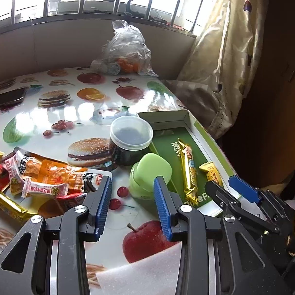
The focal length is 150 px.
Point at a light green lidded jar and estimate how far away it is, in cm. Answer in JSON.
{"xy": [150, 173], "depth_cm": 18.7}
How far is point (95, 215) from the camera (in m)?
0.074
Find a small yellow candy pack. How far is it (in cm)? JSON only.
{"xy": [214, 173], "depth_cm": 25.5}
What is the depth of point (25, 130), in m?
0.265
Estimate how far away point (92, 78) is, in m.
0.452
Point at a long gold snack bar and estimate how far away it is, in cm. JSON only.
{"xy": [187, 166], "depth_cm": 25.4}
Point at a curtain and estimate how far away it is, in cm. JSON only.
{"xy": [224, 64], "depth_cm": 50.3}
